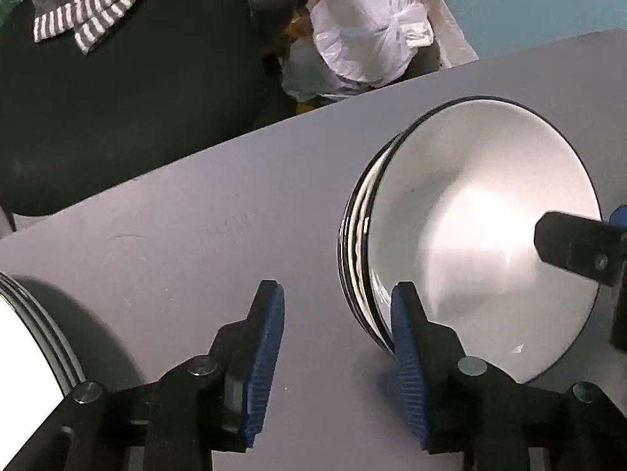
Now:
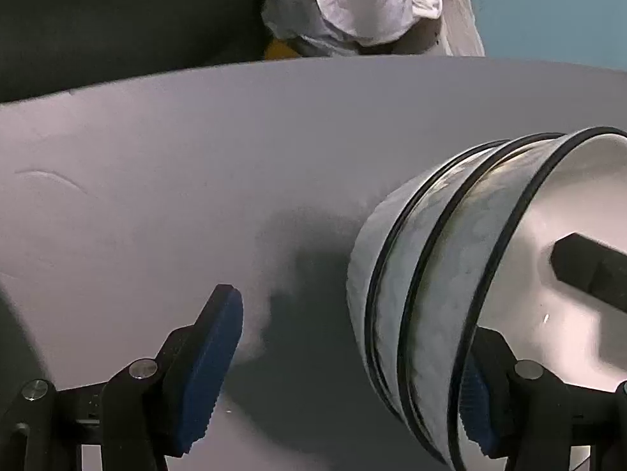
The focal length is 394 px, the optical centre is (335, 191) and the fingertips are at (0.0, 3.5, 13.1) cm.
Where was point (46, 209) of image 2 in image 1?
[131, 263]
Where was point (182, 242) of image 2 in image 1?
[230, 268]
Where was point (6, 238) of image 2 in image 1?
[103, 290]
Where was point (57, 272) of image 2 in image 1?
[145, 308]
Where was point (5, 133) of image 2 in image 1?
[91, 216]
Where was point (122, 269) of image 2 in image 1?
[192, 296]
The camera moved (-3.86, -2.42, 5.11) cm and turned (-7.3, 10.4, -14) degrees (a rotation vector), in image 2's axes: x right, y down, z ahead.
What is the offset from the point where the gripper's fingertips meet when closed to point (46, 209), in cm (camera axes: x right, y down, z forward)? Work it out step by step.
Same point in image 1: (131, 263)
Lens distortion: significant, but it mostly cancels in the depth
Corrected for the turn = (131, 263) rotated by (7.3, -10.4, 14) degrees = (25, 152)
Parallax in y = 152 − 209 = -57 px
Pixels from centre = 152 − 191 = -39 px
Depth = (focal length × move down − pixels from centre × move ahead) / parallax = (394 × (-2.42) − (-39) × 5.11) / (-57) = (-953.48 − (-199.29)) / (-57) = -754.19 / (-57) = 13.2 cm
Right of the camera ≈ -12.1 cm
Down from the camera ≈ 0.8 cm
Offset = (right, down, depth) − fingertips = (-12.1, 0.8, 13.2) − (0.0, 3.5, 13.1) = (-12.1, -2.7, 0.1) cm
Is that point where the fingertips would close? no
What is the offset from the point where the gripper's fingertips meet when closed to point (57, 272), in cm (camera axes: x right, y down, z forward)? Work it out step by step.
Same point in image 1: (145, 308)
Lens distortion: too large to triangulate
Depth ≈ 12.9 cm
Right of the camera ≈ -11.3 cm
Down from the camera ≈ 3.3 cm
Offset = (right, down, depth) − fingertips = (-11.3, 3.3, 12.9) − (0.0, 3.5, 13.1) = (-11.3, -0.2, -0.2) cm
Is that point where the fingertips would close? no
